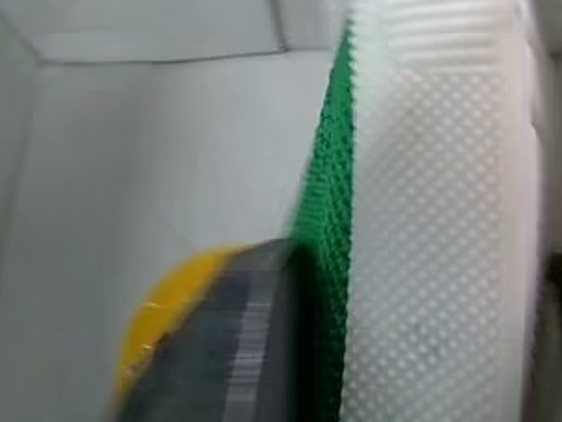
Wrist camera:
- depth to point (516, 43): 0.08 meters
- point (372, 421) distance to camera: 0.08 meters
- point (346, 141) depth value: 0.09 meters
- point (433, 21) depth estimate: 0.09 meters
